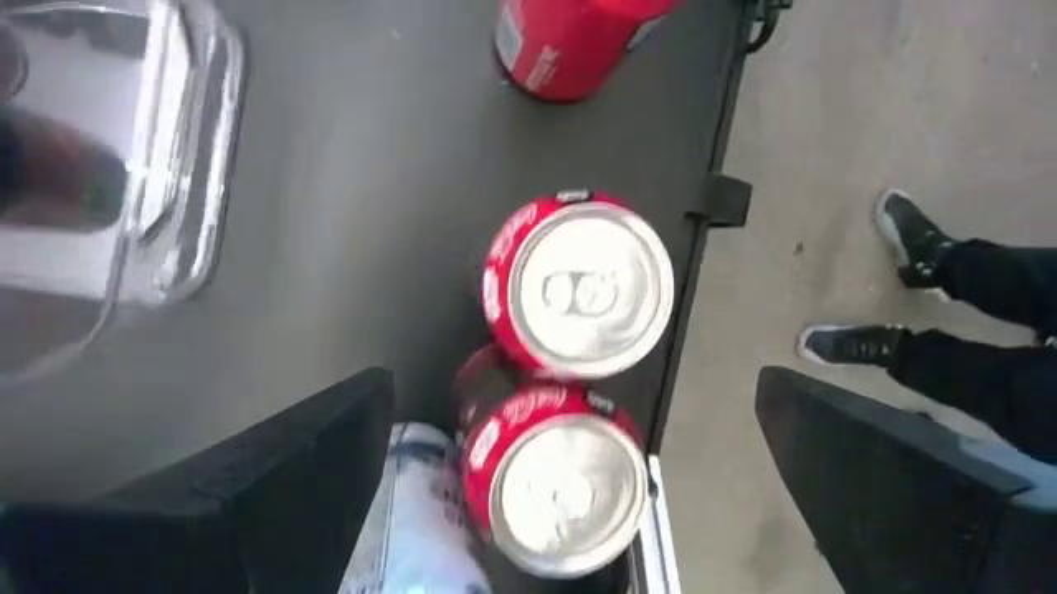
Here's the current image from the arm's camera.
To grasp the red coca-cola can seen at column 578, row 281, the gripper must open about 6 centimetres.
